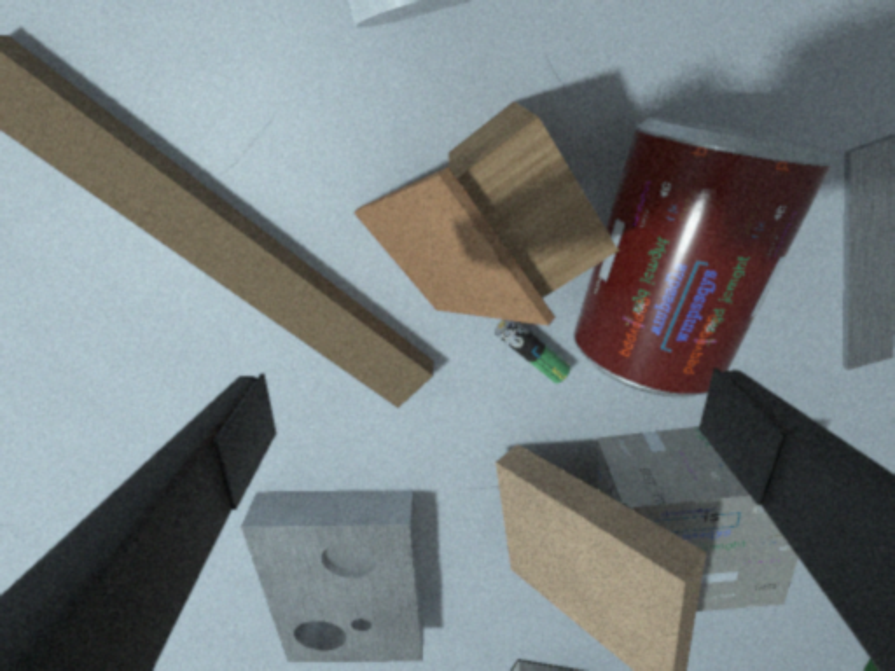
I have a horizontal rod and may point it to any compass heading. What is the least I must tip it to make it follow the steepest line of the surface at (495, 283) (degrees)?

approx. 55°

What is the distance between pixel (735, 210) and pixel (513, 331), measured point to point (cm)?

approx. 12.4 cm

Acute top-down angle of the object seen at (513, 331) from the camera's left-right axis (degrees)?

approx. 42°

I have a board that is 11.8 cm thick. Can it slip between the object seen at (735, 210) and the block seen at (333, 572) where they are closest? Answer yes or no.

yes

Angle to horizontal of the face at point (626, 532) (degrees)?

approx. 90°

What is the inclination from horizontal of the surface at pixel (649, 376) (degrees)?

approx. 20°

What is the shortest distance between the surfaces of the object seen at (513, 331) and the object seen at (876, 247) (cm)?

approx. 15.5 cm

